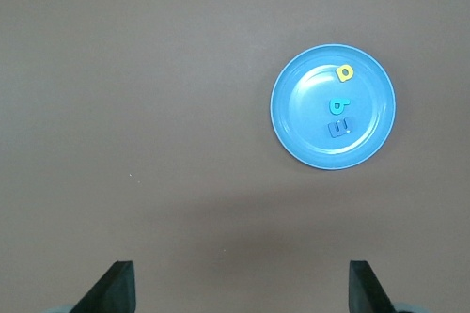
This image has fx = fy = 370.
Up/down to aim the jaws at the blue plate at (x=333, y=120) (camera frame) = up
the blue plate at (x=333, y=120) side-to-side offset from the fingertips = right: 11.7 centimetres
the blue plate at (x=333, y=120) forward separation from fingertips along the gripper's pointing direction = 42.8 centimetres
